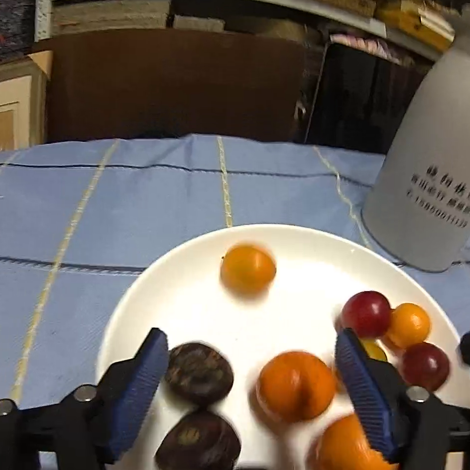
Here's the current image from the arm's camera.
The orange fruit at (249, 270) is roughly 39 mm across.
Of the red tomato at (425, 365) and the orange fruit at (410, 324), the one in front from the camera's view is the red tomato.
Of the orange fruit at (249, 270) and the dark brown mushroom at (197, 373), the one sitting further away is the orange fruit.
